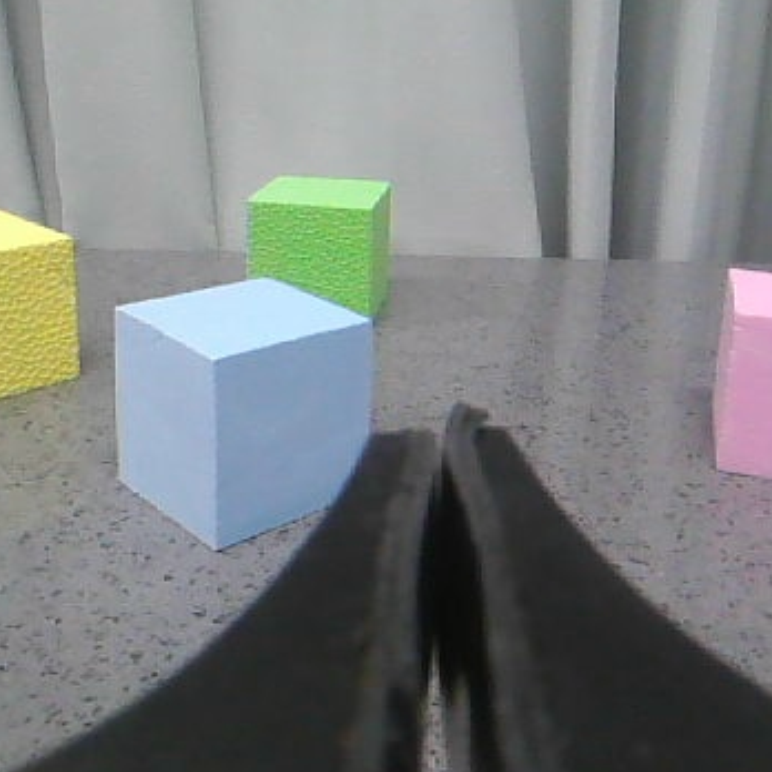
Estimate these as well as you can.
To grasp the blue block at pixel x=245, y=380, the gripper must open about 0.08 metres.
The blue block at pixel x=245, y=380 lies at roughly 0.32 metres from the camera.
